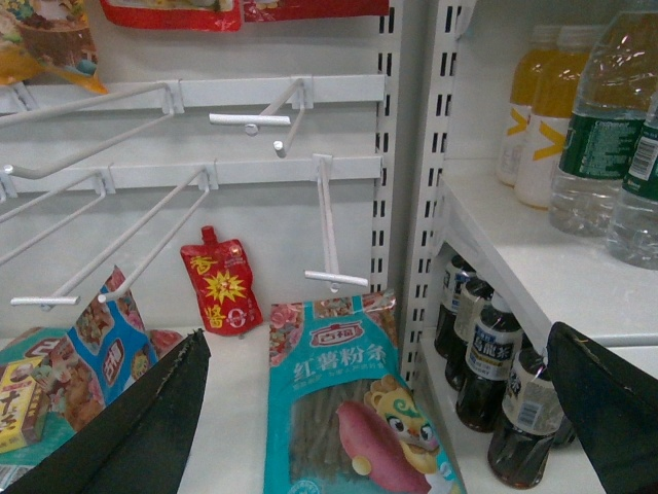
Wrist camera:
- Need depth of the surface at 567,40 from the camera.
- 40.1 cm
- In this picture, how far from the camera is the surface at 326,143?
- 54.1 cm
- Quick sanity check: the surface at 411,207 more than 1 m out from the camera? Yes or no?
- no
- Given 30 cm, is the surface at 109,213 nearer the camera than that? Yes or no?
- no
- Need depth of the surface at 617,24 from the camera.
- 33.8 cm
